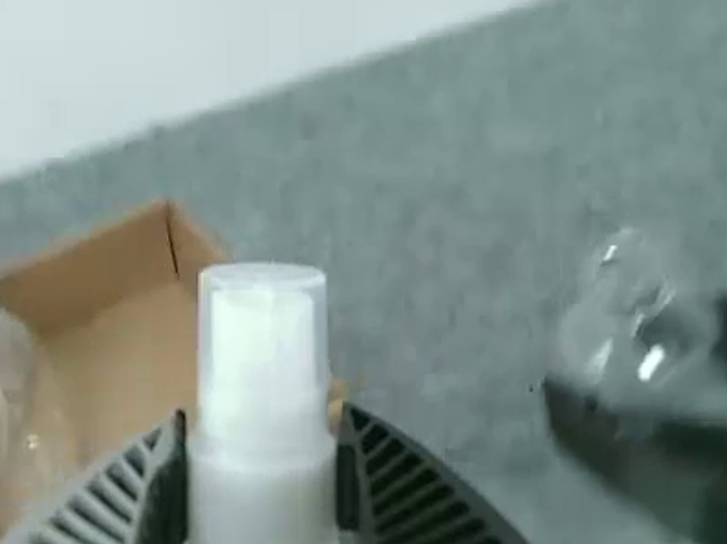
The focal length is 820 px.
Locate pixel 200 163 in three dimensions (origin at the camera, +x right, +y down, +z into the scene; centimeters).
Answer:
(-11.4, -7.6, 57.5)

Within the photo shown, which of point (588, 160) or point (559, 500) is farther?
point (588, 160)

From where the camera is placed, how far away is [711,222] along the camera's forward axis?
1.891ft

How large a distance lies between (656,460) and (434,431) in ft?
0.894

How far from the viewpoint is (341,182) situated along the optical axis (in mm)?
564

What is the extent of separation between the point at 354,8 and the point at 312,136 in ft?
0.393

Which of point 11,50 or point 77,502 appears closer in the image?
point 77,502

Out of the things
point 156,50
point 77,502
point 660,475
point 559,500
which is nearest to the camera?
point 77,502

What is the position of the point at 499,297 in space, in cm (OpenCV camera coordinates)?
(8.1, 1.6, 50.1)

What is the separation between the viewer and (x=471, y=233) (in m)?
0.535

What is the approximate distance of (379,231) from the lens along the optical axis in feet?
1.753

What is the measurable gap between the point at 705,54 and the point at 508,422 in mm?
429

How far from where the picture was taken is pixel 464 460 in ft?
1.393

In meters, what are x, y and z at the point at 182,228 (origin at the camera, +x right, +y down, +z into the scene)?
(-0.104, -0.025, 0.471)

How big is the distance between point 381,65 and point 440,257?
0.678 feet

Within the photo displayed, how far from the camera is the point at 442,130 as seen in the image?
60.3 cm

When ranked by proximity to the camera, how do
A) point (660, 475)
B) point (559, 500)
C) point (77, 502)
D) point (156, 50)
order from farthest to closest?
1. point (156, 50)
2. point (559, 500)
3. point (660, 475)
4. point (77, 502)

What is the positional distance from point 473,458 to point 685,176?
29.6cm

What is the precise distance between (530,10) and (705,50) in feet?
0.481

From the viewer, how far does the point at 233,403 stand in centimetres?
11.7

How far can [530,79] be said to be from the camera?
2.166 feet

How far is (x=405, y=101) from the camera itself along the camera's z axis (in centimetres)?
62.4
